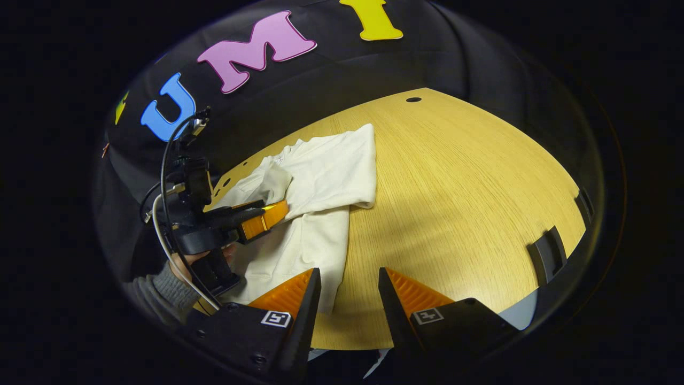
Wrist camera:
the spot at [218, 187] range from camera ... 673 millimetres.
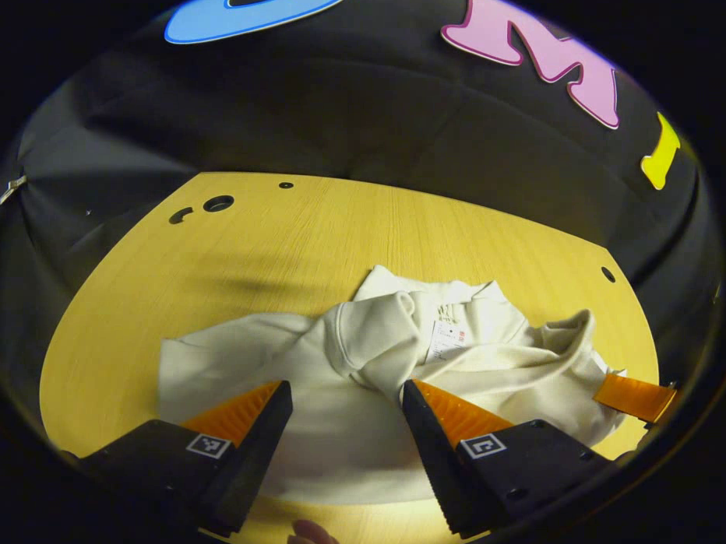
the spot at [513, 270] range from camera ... 312 millimetres.
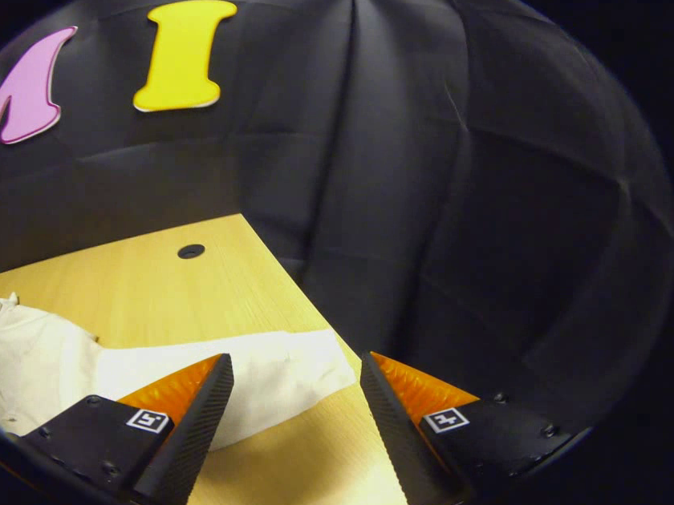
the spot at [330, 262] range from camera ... 606 millimetres.
